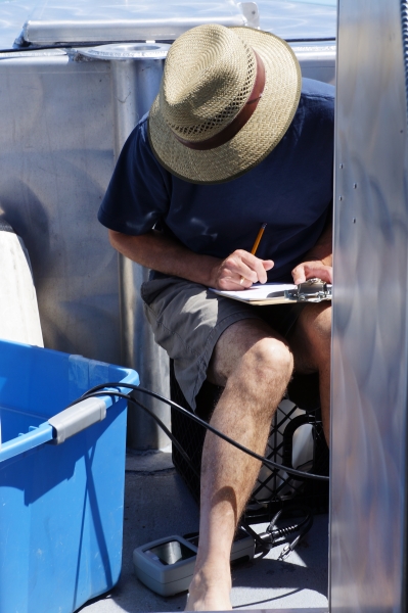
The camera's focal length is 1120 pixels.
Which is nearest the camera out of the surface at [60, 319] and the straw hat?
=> The straw hat.
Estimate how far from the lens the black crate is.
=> 2.68 m.
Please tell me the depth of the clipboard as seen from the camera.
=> 2.47 m.
